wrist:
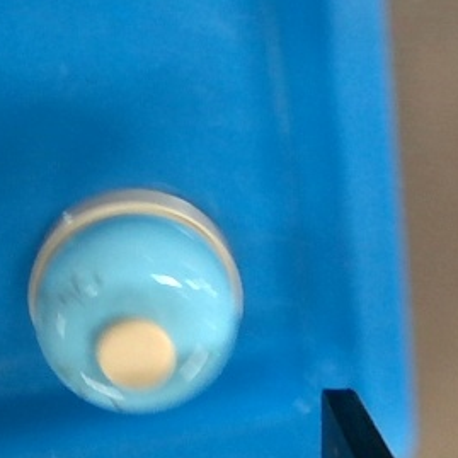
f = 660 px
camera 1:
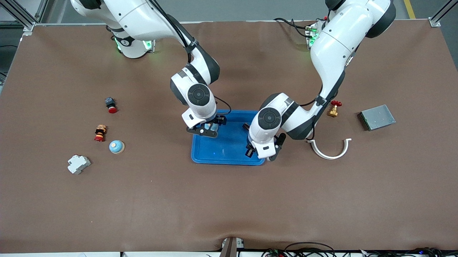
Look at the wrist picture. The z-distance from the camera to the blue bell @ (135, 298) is 0.18 m.
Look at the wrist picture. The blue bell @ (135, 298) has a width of 0.06 m.
